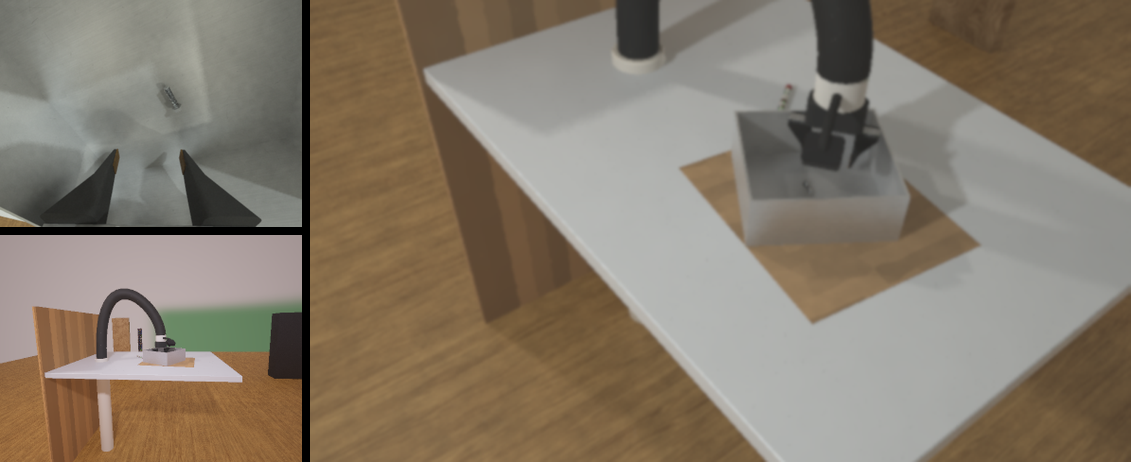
Input: distance camera pixel (235, 90)
Output: About 11.8 centimetres from the camera.
Input: At what distance from the camera does the bolt at (172, 99) appear?
Output: 11.5 centimetres from the camera.
Input: Depth estimate for pixel (254, 85), please.
Output: Pixel (254, 85) sits about 11.6 centimetres away.
Input: Find the real distance, not the image one, between the bin at (111, 95) and the bolt at (172, 99).
Output: Around 5.1 centimetres.
Input: What's the depth to the bin at (111, 95)?
Output: 12.0 centimetres.
Input: Depth-wise, which is further back, pixel (132, 116) or pixel (171, 36)?
Output: It's pixel (132, 116).
Input: Between pixel (254, 85) and pixel (235, 90), how far is it?
Output: They're about 1.4 centimetres apart.
Input: Can you estimate how far pixel (171, 36) is from pixel (72, 24)?
Output: About 6.5 centimetres apart.
